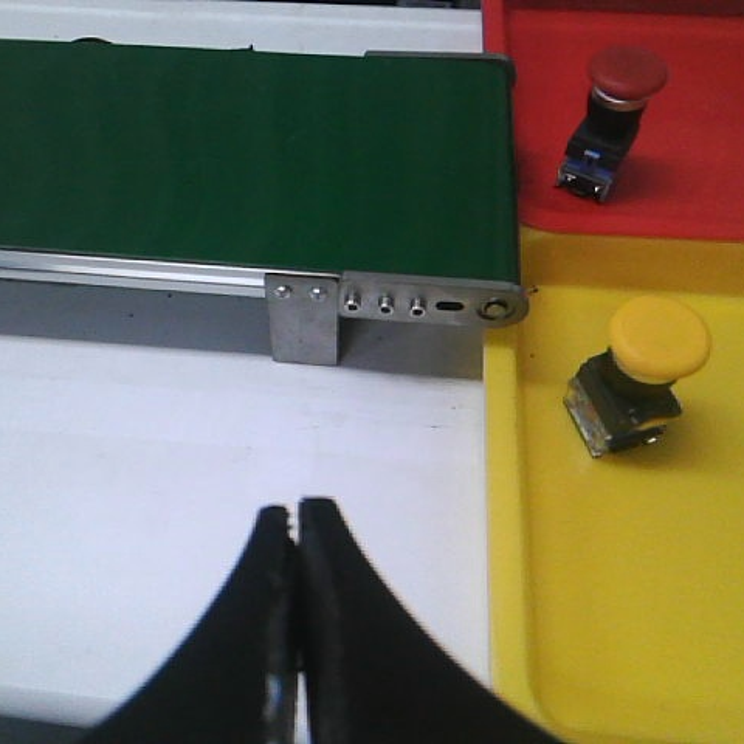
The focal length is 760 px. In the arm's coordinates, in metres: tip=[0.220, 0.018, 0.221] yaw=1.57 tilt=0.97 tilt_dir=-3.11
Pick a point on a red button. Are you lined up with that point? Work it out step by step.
Red button: at (606, 117)
Going straight down, the gripper lands: below the image
Offset right in the image ≈ 0.152 m
Offset up in the image ≈ 0.285 m
Image right, in the arm's axes = (cos(yaw), sin(yaw)) = (cos(1.57), sin(1.57)) = (0.001, 1.000)
Image up, in the arm's axes = (-sin(yaw), cos(yaw)) = (-1.000, 0.001)
Move = offset right × image right + offset up × image up = 0.152 × (0.001, 1.000) + 0.285 × (-1.000, 0.001) = (-0.285, 0.152) m
New position = tip + move = (0.220, 0.018) + (-0.285, 0.152) = (-0.065, 0.170) m
Distance to move = √((-0.285)² + 0.152²) = 0.323 m
Lined up (within 0.02 m)? 0.323 ≥ 0.02, so no
